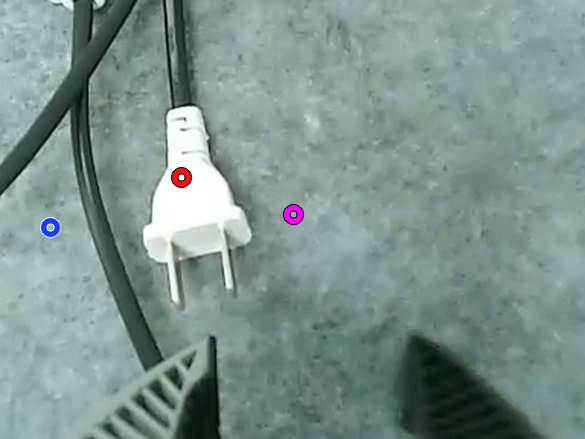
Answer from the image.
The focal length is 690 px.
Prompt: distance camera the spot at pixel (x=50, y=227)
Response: 158 mm

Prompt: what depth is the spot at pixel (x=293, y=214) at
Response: 155 mm

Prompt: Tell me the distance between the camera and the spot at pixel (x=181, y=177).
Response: 148 mm

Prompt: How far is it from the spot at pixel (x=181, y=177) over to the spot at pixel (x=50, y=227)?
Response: 35 mm

